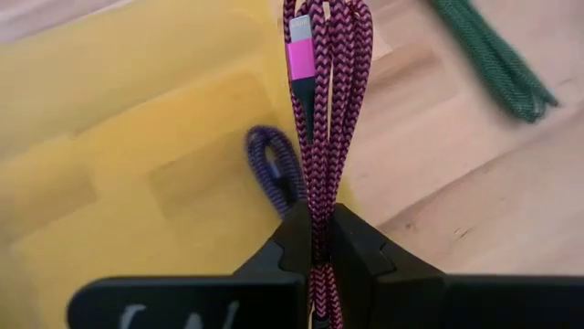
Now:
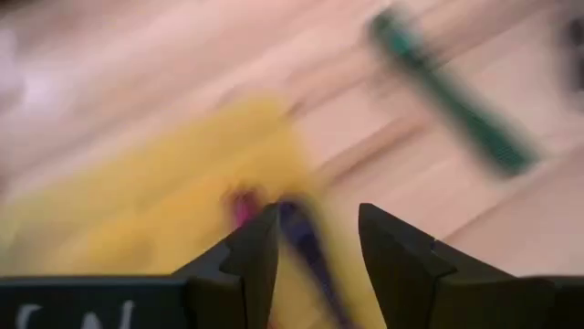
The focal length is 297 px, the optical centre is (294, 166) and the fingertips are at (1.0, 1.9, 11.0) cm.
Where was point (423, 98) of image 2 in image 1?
[436, 22]
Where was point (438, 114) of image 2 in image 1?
[451, 43]
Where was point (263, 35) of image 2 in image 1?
out of view
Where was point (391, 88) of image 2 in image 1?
[402, 5]
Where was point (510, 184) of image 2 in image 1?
[520, 132]
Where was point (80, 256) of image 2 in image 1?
[9, 181]
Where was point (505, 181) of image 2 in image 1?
[515, 128]
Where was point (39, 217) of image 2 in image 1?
out of view
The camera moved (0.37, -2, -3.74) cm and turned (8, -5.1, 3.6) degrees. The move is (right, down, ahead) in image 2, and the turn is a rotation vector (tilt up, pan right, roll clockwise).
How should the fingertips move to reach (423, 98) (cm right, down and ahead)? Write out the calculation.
Match in image 1: (436, 22)
Lens distortion: small
Without the rotation = (436, 22) rotated by (-8, 5.1, -3.6) degrees = (452, 56)
Shift in y = 56 - 98 = -42 px
Pixels from centre = 56 - 166 = -110 px
Depth = (focal length × move down - pixels from centre × move ahead) / shift = (297 × (-2) - (-110) × (-3.74)) / (-42) = (-594 - 411.4) / (-42) = -1005.4 / (-42) = 23.9 cm
Right of the camera = (x - centre x) × depth / focal length = (423 - 294) × 23.9 / 297 = 10.4 cm
Down from the camera = (y - centre y) × depth / focal length = (98 - 166) × 23.9 / 297 = -5.5 cm
Offset = (right, down, depth) - fingertips = (10.4, -5.5, 23.9) - (1.0, 1.9, 11.0) = (9.4, -7.4, 12.9) cm
Between the fingers? no
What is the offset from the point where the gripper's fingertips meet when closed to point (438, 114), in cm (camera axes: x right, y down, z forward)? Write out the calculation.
Match in image 1: (451, 43)
Lens distortion: small
Without the rotation = (451, 43) rotated by (-8, 5.1, -3.6) degrees = (471, 74)
Shift in y = 74 - 114 = -40 px
Pixels from centre = 74 - 166 = -92 px
Depth = (focal length × move down - pixels from centre × move ahead) / shift = (297 × (-2) - (-92) × (-3.74)) / (-40) = (-594 - 344.08) / (-40) = -938.08 / (-40) = 23.5 cm
Right of the camera ≈ 11.5 cm
Down from the camera ≈ -4.2 cm
Offset = (right, down, depth) - fingertips = (11.5, -4.2, 23.5) - (1.0, 1.9, 11.0) = (10.5, -6.1, 12.5) cm
Between the fingers? no
